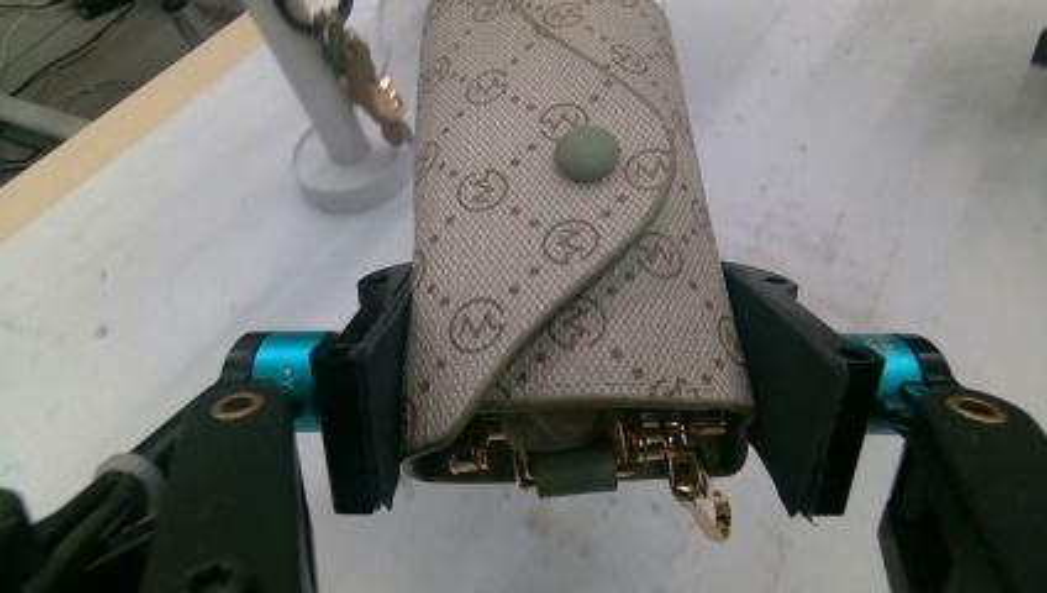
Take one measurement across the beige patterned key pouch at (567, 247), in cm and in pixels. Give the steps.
Actual size ≈ 5.4 cm
Edges: (418, 247), (714, 247)
Size in pixels = 714 - 418 = 296 px
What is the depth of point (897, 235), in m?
0.22
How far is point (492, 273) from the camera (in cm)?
9.0
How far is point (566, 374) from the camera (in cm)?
8.5
